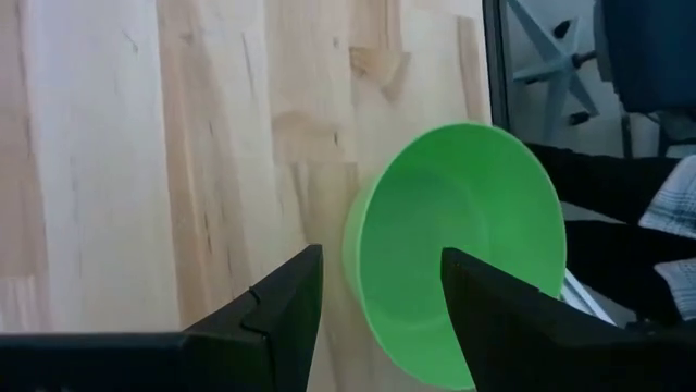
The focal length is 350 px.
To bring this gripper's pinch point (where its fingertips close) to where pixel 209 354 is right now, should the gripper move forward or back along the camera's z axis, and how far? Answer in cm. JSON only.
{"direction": "back", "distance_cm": 7.0}

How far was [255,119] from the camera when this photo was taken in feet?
0.580

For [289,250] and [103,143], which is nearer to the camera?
[103,143]

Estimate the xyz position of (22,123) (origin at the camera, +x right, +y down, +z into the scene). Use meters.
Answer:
(-0.130, -0.030, 0.138)

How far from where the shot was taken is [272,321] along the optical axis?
0.204 ft

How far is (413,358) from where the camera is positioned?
0.574ft

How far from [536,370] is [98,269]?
0.538 ft

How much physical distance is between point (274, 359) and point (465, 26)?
24.6 cm

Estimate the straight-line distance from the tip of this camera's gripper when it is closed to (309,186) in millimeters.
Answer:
89

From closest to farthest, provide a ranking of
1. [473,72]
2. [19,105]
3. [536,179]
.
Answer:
1. [19,105]
2. [536,179]
3. [473,72]

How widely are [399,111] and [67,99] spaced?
6.41 inches

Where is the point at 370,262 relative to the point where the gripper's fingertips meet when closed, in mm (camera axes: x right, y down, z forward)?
(1, 15, 84)

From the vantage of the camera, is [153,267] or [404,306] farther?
[404,306]

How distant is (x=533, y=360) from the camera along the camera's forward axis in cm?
6.2

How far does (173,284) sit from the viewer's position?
0.159 meters

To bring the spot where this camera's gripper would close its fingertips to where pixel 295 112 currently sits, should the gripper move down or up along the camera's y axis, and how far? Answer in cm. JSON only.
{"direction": "up", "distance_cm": 6.5}

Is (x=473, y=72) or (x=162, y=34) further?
(x=473, y=72)

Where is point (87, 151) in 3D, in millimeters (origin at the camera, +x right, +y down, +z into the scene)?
(-111, -20, 147)

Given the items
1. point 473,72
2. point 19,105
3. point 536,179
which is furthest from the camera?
point 473,72

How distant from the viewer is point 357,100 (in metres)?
0.202

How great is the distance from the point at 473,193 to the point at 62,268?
205 mm

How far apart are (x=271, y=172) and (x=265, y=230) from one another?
2.9 cm

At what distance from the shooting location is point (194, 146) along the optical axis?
0.540 feet

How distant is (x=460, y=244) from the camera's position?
21.6 centimetres

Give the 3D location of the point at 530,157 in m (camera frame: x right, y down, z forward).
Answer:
(0.092, -0.022, 0.179)

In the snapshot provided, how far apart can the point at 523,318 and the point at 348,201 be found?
0.453 ft

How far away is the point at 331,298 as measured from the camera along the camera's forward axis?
0.189 m
